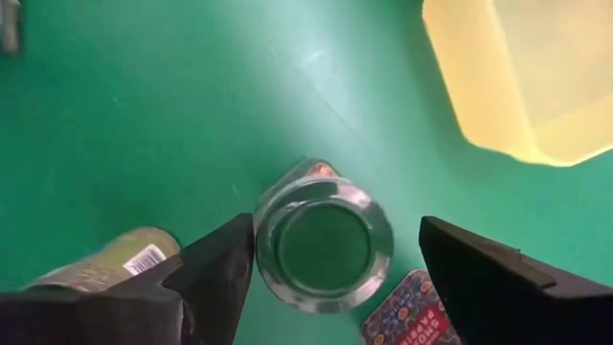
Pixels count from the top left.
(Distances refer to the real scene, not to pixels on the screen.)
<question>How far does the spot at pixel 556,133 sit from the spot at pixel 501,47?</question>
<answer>approx 0.090 metres</answer>
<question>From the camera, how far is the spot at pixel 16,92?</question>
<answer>I'd estimate 0.187 metres.</answer>
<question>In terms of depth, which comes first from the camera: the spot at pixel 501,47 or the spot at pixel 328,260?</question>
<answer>Going with the spot at pixel 328,260.</answer>
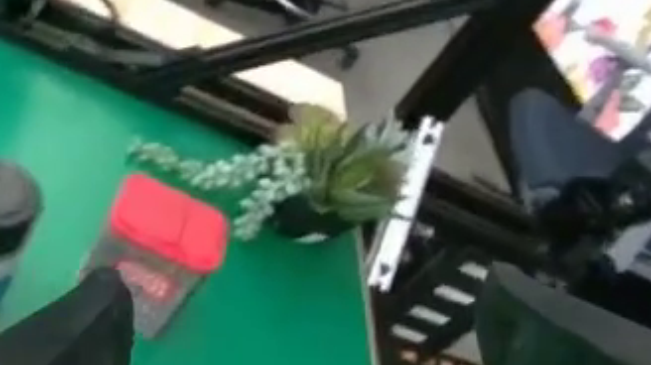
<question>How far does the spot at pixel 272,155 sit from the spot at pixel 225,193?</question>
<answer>approx 0.053 metres</answer>
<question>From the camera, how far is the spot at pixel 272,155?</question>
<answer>I'd estimate 0.486 metres.</answer>
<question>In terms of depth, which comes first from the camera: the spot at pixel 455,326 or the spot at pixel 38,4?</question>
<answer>Going with the spot at pixel 38,4.</answer>
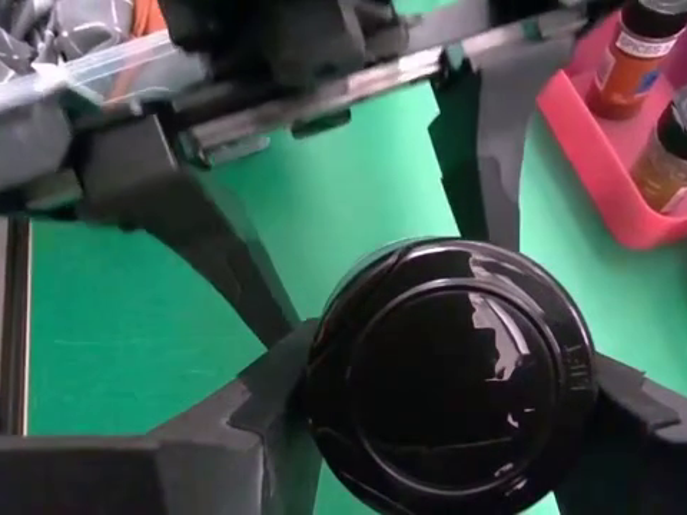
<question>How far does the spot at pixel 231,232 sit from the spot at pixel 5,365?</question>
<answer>approx 0.384 metres</answer>
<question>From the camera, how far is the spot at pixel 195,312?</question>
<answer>I'd estimate 0.385 metres.</answer>
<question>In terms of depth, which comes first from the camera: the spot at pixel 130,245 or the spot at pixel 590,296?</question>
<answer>Going with the spot at pixel 590,296.</answer>
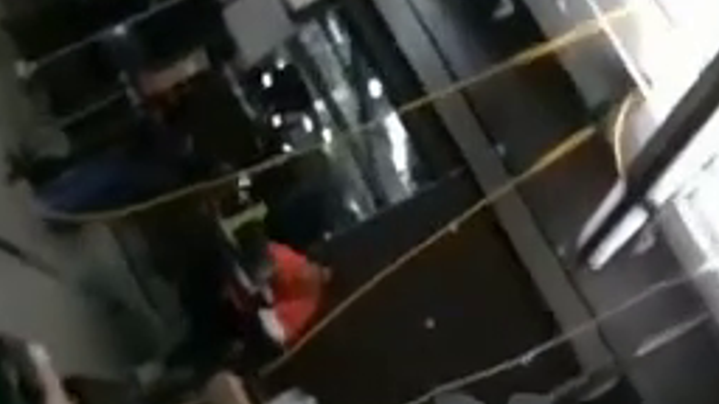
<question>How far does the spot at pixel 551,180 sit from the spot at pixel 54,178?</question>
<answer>approx 2.298 metres</answer>
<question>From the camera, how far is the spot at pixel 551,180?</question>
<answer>I'd estimate 4.409 metres.</answer>
